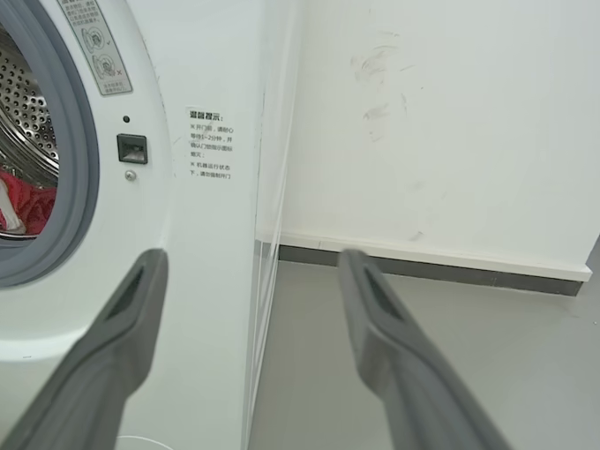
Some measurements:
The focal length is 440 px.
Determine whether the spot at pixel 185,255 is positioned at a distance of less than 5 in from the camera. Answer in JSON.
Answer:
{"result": false}
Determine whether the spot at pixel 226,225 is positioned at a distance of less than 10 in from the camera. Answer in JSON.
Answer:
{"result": false}
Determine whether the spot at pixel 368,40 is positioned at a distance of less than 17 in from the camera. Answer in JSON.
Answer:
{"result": false}
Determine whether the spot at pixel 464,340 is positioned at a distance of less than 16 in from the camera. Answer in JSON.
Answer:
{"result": false}
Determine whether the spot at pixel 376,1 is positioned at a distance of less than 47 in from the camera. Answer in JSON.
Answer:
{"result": true}
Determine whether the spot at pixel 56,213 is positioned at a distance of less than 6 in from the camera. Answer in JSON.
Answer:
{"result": false}
